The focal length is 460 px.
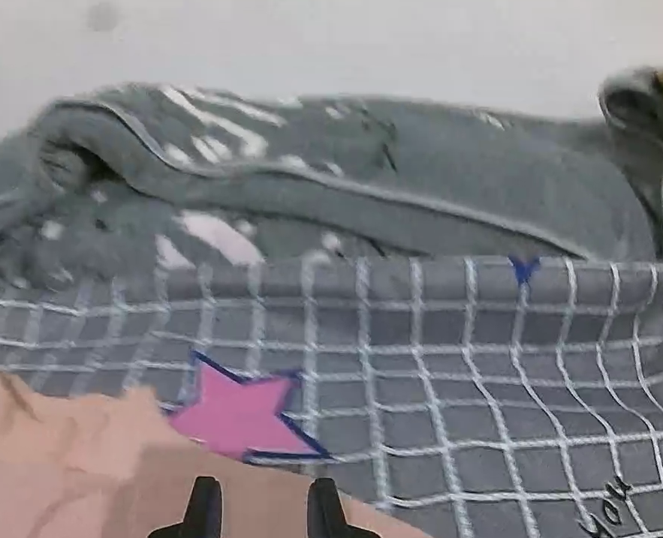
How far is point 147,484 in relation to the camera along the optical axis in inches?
8.32

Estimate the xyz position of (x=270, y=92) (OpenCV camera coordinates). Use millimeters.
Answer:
(-90, -298, 730)

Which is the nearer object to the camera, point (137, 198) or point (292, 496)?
point (292, 496)

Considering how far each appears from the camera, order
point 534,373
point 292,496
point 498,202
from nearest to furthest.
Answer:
point 292,496 → point 534,373 → point 498,202

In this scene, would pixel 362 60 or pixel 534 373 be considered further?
pixel 362 60

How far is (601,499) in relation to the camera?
0.230 metres

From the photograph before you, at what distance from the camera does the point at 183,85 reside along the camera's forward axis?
730mm

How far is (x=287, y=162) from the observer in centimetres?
42.0

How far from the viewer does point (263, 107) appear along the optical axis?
1.742 feet

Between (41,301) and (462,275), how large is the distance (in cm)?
37.7

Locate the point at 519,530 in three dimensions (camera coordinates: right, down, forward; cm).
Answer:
(10.7, 13.2, 20.5)

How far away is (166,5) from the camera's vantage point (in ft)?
2.212

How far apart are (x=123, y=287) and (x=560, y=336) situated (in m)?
0.383

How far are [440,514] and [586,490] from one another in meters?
0.108

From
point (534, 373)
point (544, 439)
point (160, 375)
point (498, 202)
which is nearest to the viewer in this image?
point (544, 439)

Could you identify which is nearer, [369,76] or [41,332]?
[41,332]

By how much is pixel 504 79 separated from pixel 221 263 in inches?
23.00

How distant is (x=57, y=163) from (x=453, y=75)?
0.591 meters

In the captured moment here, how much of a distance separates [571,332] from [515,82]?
0.509m

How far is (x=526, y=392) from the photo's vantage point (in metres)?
0.321

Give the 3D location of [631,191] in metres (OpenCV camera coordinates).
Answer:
(0.323, -0.102, 0.421)

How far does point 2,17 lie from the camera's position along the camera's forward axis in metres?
0.659
